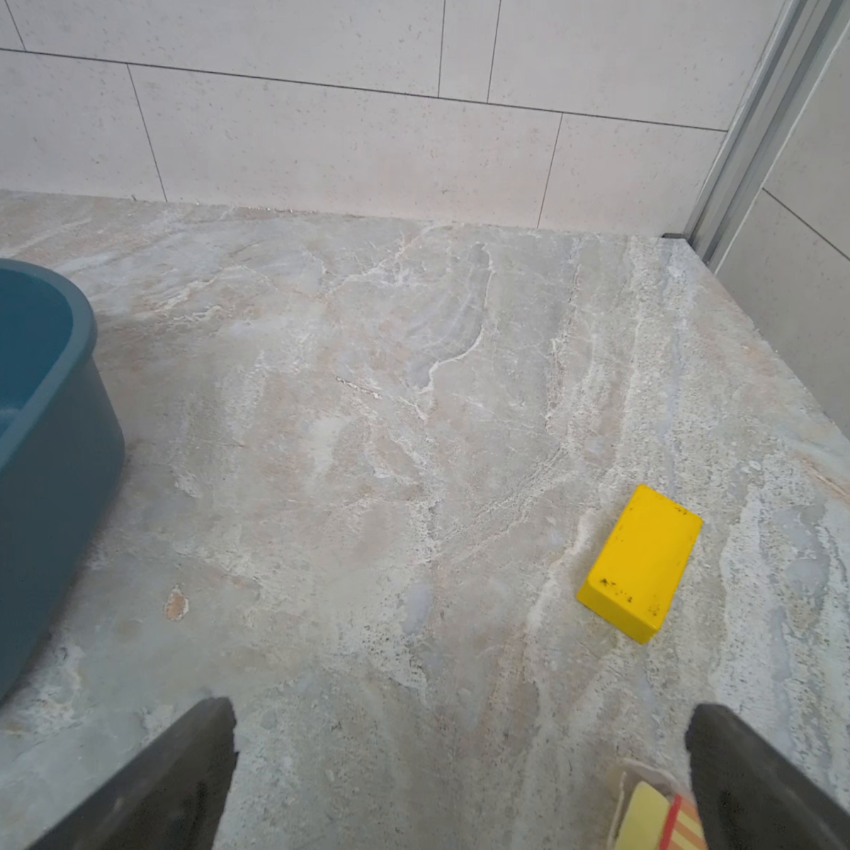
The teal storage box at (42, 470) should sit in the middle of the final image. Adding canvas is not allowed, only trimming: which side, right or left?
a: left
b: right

b

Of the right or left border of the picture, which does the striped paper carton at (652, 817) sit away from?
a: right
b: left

b

